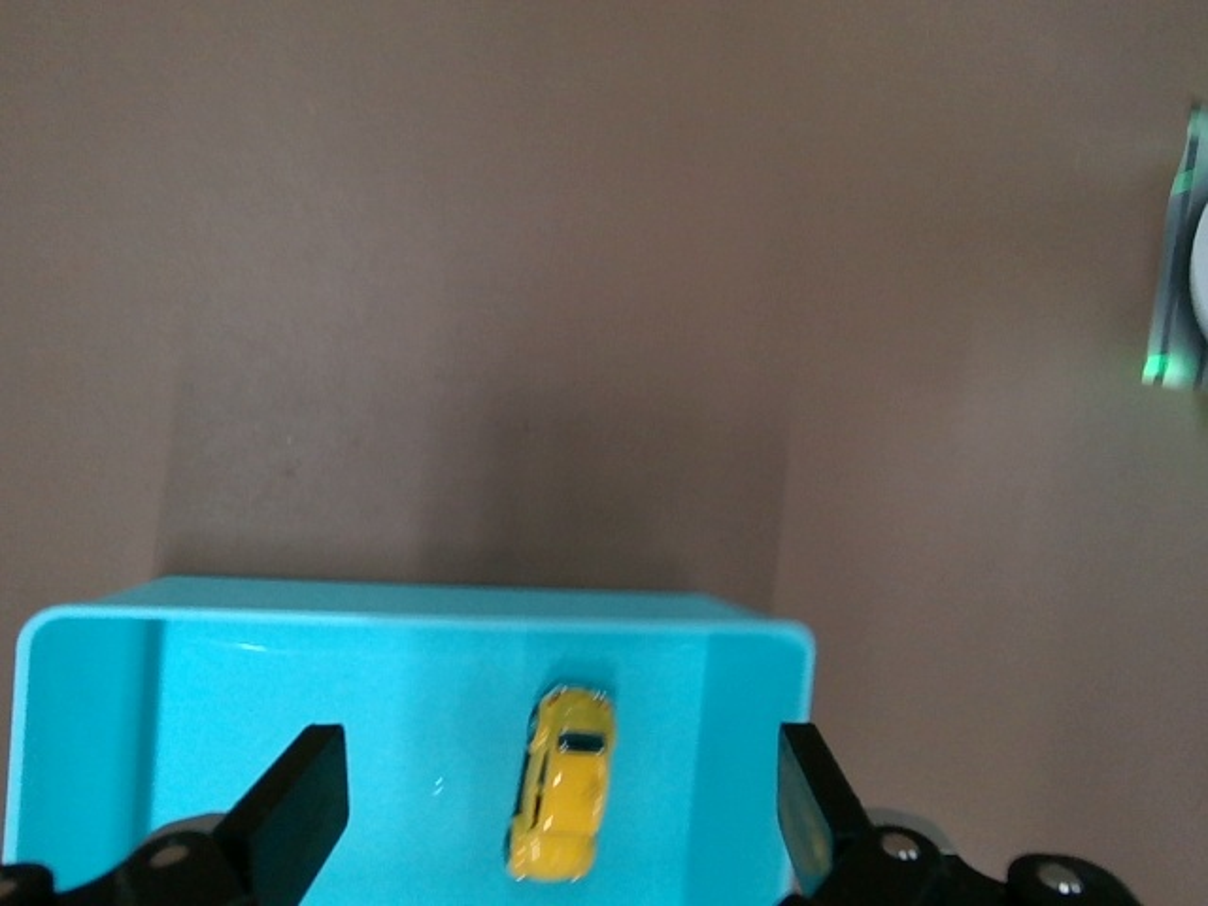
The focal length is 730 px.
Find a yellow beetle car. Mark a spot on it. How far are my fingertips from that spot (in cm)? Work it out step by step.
Where the fingertips would meet: pixel (564, 737), depth ~ 16.4 cm
Yellow beetle car: pixel (572, 735), depth ~ 37.8 cm
Forward = object depth - fingertip depth = 37.8 - 16.4 = 21.4 cm
Right of the fingertips ~ -0.9 cm
Down from the fingertips ~ 8.0 cm
Distance = sqrt(forward**2 + right**2 + down**2) = sqrt(21.4**2 + (-0.9)**2 + 8.0**2) = 22.9 cm
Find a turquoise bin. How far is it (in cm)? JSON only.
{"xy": [165, 689], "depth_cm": 35.8}
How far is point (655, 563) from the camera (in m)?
0.425
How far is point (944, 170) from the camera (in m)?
0.464
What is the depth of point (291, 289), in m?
0.368
